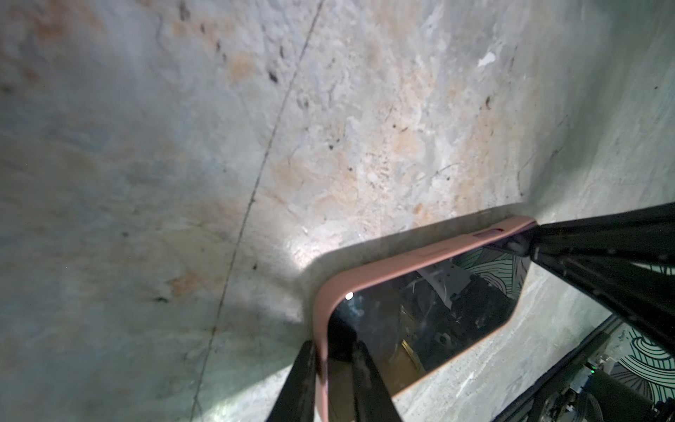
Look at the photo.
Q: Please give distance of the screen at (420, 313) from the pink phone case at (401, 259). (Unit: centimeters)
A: 2.9
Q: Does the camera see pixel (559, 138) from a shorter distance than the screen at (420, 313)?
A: No
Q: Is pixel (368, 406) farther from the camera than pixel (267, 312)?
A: No
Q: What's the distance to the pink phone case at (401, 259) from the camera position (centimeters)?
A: 9.9
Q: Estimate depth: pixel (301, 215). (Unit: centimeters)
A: 8.1
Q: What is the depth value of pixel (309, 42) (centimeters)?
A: 6.8
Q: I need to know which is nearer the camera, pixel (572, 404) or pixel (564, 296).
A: pixel (564, 296)
